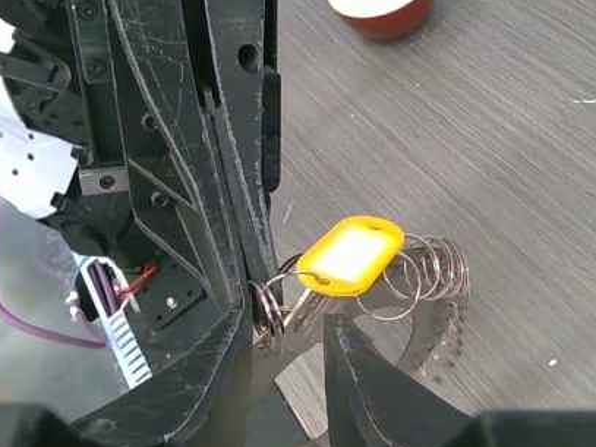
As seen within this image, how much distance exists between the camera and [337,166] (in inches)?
22.87

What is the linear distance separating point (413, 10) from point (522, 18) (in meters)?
0.108

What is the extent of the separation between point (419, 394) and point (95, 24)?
0.157 meters

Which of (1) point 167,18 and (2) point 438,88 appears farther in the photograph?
(2) point 438,88

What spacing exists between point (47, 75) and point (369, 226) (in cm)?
21.3

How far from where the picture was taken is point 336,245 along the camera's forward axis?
0.174m

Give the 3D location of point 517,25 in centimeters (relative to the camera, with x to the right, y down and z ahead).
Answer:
(21.8, -19.5, 57.7)

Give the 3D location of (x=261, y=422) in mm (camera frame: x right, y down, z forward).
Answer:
(-32, 172, 487)

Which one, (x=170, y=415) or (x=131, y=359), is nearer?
(x=170, y=415)

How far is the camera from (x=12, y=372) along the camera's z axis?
24.29 inches

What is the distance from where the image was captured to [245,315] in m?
0.135

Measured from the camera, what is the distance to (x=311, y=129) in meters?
0.615

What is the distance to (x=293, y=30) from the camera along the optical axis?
2.278 ft

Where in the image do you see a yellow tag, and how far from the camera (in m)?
[352,251], 0.171 m

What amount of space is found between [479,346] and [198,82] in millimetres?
352

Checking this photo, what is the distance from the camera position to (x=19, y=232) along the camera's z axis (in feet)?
2.354

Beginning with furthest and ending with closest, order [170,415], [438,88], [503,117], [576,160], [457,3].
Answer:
[457,3] > [438,88] > [503,117] > [576,160] > [170,415]

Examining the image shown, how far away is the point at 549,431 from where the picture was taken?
33mm
